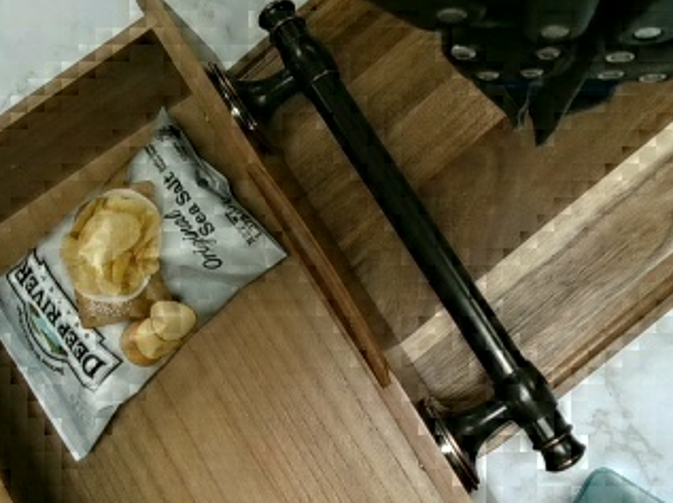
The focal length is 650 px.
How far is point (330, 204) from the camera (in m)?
0.441
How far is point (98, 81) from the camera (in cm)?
38.5
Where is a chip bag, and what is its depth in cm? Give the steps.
Position in the image: (141, 264)
Opposite edges: (28, 379), (225, 183)
Apparent size = sqrt((225 - 28)**2 + (379 - 183)**2) = 278 px
Real size ~ 17.0 cm
Depth = focal length * real size / apparent size = 650 * 17.0 / 278 = 39.7 cm
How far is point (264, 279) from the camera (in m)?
0.422
